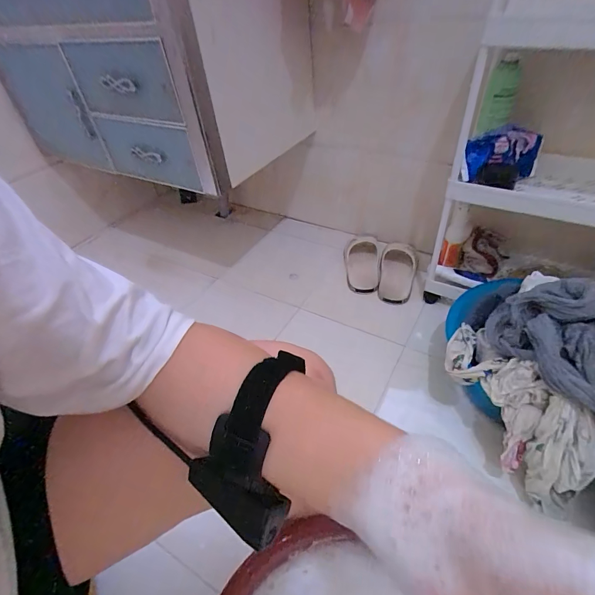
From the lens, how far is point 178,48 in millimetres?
647

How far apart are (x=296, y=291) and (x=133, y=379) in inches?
34.44

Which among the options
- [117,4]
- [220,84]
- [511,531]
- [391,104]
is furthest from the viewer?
[220,84]

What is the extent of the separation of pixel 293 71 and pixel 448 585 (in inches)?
38.51

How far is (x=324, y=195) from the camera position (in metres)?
1.21

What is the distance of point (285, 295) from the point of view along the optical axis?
43.20 inches

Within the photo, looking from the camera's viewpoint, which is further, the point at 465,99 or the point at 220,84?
the point at 220,84

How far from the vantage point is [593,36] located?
1.686 feet

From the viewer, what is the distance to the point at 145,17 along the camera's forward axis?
62.7cm

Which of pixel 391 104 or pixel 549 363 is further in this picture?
pixel 391 104

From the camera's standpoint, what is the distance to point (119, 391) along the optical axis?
247 millimetres

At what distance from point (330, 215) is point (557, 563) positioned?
1.18 meters

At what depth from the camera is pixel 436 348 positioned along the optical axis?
0.84m

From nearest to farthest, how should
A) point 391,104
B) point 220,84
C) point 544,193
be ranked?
point 544,193 → point 391,104 → point 220,84

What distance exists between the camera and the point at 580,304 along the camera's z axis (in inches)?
21.06

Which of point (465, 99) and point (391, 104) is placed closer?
point (465, 99)

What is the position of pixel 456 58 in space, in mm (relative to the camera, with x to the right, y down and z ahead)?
(295, -444, 665)

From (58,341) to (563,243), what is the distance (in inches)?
39.03

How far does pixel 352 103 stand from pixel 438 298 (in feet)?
1.74

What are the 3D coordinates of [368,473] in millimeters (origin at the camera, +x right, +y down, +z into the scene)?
(36, 88, 180)

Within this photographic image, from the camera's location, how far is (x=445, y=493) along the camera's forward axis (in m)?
0.16

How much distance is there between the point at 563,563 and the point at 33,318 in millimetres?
259

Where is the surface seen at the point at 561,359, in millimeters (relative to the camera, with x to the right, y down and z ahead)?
(390, 92, 530)
